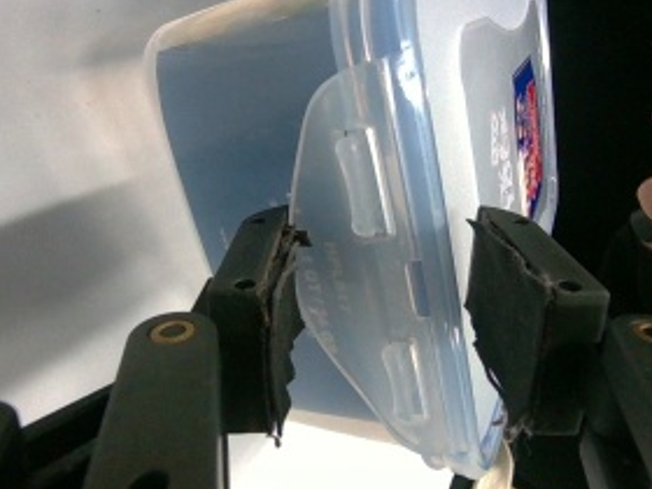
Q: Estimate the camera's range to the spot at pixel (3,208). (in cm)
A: I'd say 11.1cm.
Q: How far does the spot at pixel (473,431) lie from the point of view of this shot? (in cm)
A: Roughly 10.2cm from the viewpoint.
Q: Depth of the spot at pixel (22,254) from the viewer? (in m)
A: About 0.112m.
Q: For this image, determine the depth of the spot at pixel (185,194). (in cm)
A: 15.0cm, roughly.
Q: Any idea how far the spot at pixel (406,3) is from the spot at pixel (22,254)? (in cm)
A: Around 9.5cm.
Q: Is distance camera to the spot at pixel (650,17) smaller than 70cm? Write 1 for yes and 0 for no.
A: 1
